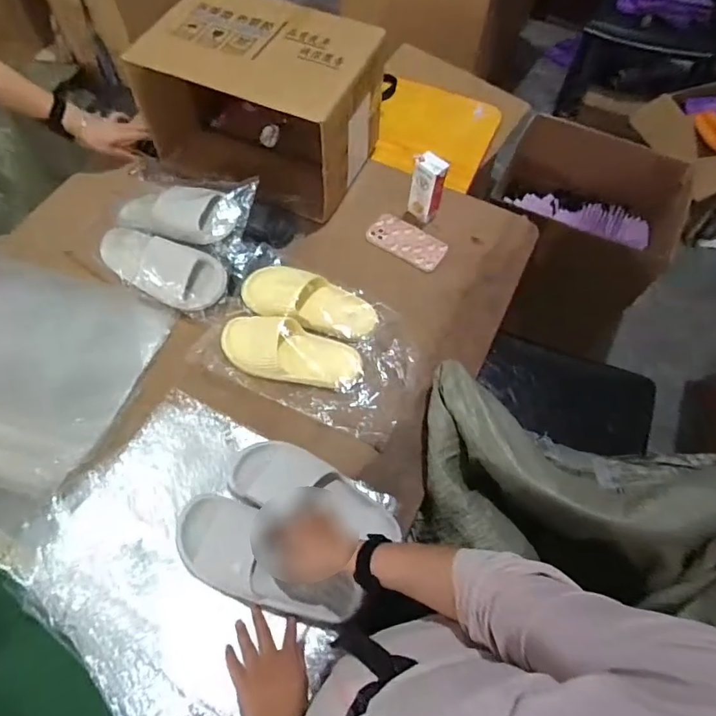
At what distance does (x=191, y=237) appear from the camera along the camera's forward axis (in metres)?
0.86

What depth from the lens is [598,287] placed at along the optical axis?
123.6 centimetres

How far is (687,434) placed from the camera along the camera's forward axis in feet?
4.31

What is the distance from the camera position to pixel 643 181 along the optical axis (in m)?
1.27

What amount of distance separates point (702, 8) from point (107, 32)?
1.93 m

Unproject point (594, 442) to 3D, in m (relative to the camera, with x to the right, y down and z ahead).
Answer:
(0.530, 0.189, 1.043)

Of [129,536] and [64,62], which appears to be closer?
[129,536]

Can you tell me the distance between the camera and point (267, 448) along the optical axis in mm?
756

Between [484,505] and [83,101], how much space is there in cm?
187.3

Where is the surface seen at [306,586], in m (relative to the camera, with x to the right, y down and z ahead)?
(-0.070, 0.314, 0.646)

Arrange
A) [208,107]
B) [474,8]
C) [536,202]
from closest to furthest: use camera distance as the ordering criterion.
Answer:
[208,107], [536,202], [474,8]

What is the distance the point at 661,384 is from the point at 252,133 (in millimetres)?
1459

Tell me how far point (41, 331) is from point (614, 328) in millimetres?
1381

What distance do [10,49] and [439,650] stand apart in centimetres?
245.2

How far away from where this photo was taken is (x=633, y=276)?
3.710 ft

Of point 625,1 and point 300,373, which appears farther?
point 625,1

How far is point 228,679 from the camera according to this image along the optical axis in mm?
605

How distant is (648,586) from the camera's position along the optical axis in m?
0.80

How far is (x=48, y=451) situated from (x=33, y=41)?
1.97 metres

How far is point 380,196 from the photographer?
0.98 metres

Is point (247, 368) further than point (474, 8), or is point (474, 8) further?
point (474, 8)

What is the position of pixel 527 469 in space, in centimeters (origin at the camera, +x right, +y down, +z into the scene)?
(24.7, 16.2, 67.9)

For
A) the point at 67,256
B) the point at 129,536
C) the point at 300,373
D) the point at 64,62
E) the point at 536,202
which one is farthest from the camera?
the point at 64,62
